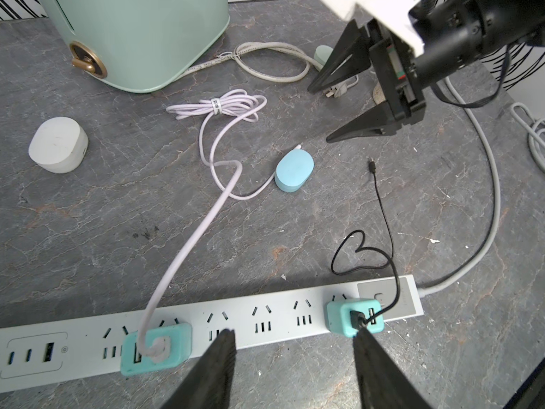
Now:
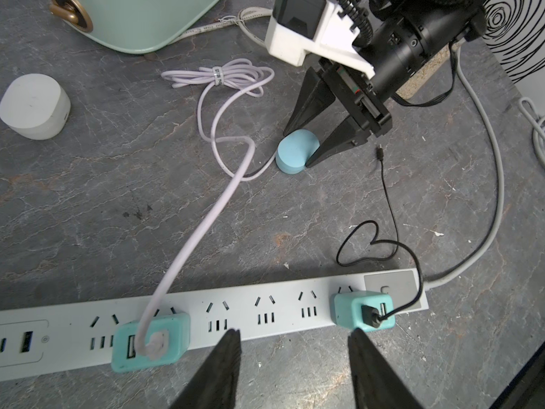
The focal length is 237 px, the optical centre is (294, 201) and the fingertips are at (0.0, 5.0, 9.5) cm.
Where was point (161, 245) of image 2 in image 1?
[166, 262]
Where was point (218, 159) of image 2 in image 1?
[217, 181]
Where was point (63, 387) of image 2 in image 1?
[80, 395]
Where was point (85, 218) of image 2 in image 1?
[99, 241]
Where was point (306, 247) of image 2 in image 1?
[302, 259]
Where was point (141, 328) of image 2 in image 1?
[141, 329]
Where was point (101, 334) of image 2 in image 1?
[112, 344]
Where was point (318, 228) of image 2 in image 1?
[313, 240]
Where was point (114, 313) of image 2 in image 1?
[124, 325]
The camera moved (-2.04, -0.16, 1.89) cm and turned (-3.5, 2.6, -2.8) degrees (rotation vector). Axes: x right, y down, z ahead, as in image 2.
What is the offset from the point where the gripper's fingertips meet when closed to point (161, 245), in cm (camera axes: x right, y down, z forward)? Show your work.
In image 1: (166, 262)
Lens distortion: small, but non-square pixels can throw off triangulation
Depth by eye: about 24.0 cm
Right of the camera: about -13.5 cm
Down from the camera: about 4.2 cm
Offset = (right, down, depth) - fingertips = (-13.5, 4.2, 24.0) - (0.0, 5.0, 9.5) = (-13.5, -0.8, 14.5) cm
Between the fingers? no
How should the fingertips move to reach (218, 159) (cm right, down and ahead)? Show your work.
In image 1: (217, 181)
Lens distortion: small
Corrected for the turn = (217, 181) rotated by (3.5, -2.6, 2.8) degrees = (206, 162)
Disparity in x = 206 - 218 = -12 px
Pixels from centre = 206 - 294 = -88 px
Depth = (focal length * move right - pixels from centre * move ahead) / disparity = (237 * (-2.04) - (-88) * 1.89) / (-12) = (-483.48 - (-166.32)) / (-12) = -317.16 / (-12) = 26.4 cm
Right of the camera: about -8.4 cm
Down from the camera: about -4.3 cm
Offset = (right, down, depth) - fingertips = (-8.4, -4.3, 26.4) - (0.0, 5.0, 9.5) = (-8.4, -9.3, 16.9) cm
Between the fingers? no
